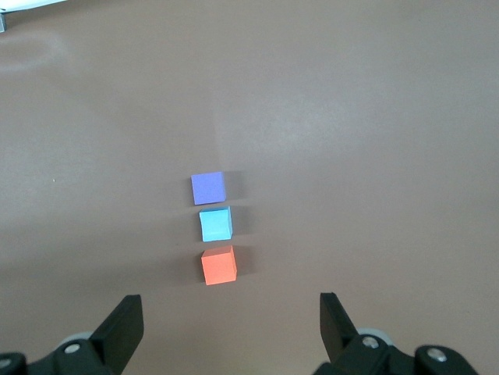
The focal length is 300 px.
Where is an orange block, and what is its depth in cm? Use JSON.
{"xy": [219, 261], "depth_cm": 62.2}
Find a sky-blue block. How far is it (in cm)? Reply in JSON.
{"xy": [215, 219], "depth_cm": 61.5}
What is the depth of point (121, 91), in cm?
65.1
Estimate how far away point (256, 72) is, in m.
0.647
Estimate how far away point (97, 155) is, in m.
0.663
